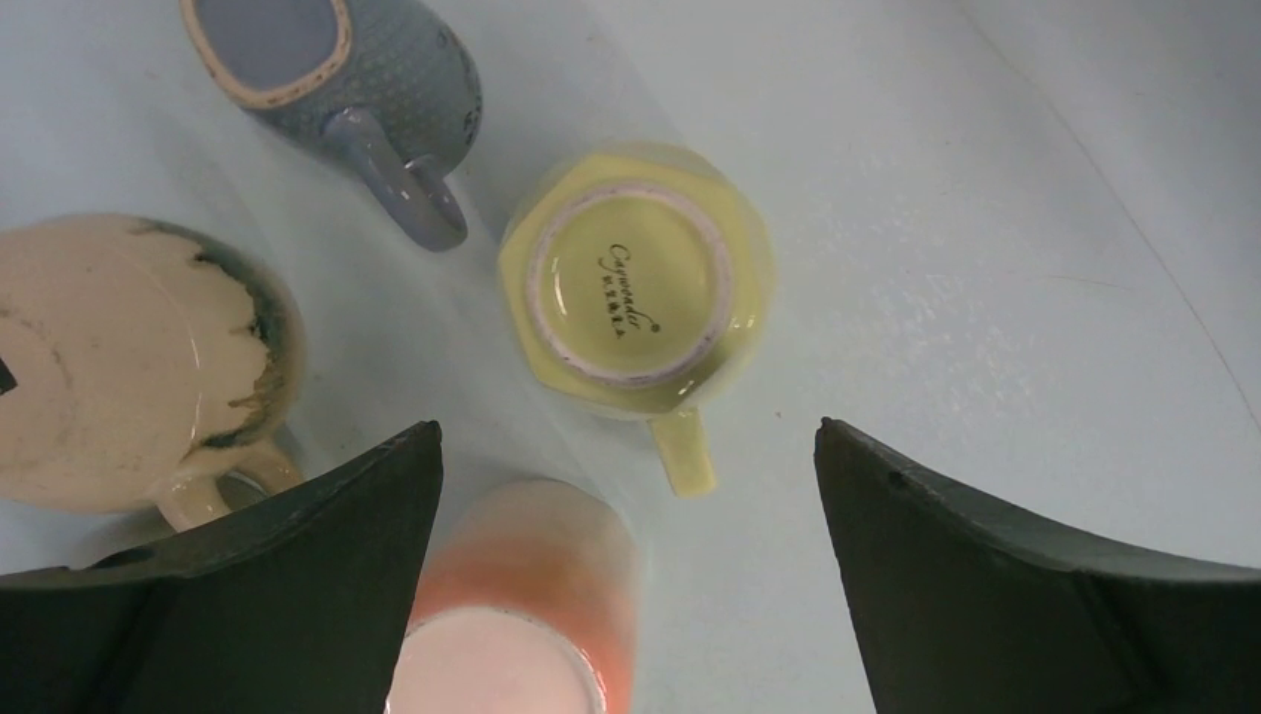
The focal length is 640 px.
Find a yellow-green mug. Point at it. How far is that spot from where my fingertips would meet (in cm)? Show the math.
Where the fingertips would meet: pixel (628, 440), depth ≈ 14.9 cm
Yellow-green mug: pixel (637, 264), depth ≈ 15.0 cm
Ahead = object depth − fingertip depth = 15.0 − 14.9 = 0.1 cm
Right of the fingertips ≈ 0.2 cm
Down from the fingertips ≈ -4.1 cm
Straight-line distance = √(ahead² + right² + down²) = √(0.1² + 0.2² + (-4.1)²) = 4.1 cm
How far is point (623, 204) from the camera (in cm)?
14.6
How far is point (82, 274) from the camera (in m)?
0.185
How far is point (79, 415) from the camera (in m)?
0.182
